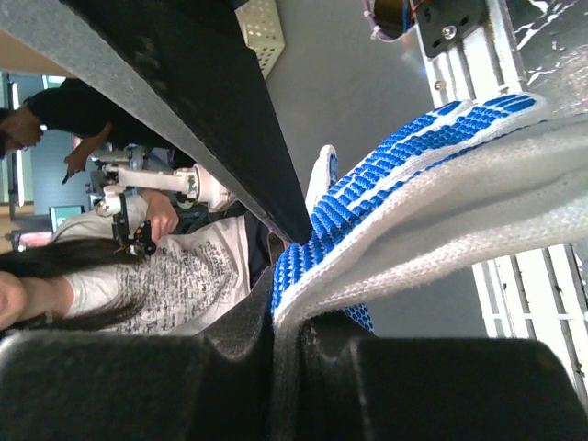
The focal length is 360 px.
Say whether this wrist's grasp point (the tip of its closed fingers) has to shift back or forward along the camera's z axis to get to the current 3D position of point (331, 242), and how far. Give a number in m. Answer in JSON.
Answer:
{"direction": "back", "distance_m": 0.052}

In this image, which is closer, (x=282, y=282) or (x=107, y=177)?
(x=282, y=282)

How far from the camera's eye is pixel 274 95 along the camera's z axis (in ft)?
2.459

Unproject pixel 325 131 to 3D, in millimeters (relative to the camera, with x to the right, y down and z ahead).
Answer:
(51, -152, 593)

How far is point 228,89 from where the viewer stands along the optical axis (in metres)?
0.096

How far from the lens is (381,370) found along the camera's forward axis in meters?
0.031

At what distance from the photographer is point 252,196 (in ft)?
0.313

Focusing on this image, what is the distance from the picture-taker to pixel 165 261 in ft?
3.718

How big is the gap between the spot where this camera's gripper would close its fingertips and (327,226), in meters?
0.047

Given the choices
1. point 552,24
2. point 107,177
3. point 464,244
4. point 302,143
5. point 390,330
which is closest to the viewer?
point 464,244

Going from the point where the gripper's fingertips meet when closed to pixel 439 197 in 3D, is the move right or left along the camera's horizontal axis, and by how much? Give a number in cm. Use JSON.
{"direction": "right", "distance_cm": 3.6}

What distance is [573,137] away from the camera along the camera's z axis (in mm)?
78

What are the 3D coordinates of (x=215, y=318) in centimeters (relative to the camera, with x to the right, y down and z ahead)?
(-22.9, 27.1, 103.9)

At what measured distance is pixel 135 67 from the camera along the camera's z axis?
0.074m

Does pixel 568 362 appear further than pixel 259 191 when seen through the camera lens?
Yes

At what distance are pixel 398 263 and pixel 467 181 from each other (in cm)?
2.5

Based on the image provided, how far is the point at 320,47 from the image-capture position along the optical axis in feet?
1.920

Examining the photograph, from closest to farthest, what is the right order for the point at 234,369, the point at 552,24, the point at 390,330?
the point at 234,369 → the point at 552,24 → the point at 390,330

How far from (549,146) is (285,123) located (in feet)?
2.187

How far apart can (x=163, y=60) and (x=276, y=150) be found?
1.59 inches

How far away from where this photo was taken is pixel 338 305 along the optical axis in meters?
0.086

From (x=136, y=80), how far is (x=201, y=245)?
106.4 cm

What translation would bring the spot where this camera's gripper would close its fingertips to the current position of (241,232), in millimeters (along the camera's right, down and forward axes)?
(-156, 5, 925)

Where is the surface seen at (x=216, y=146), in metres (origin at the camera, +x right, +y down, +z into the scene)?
(-0.019, -0.019, 0.087)

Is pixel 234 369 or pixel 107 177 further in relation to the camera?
pixel 107 177

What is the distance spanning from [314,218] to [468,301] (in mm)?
325

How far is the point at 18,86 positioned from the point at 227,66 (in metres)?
3.259
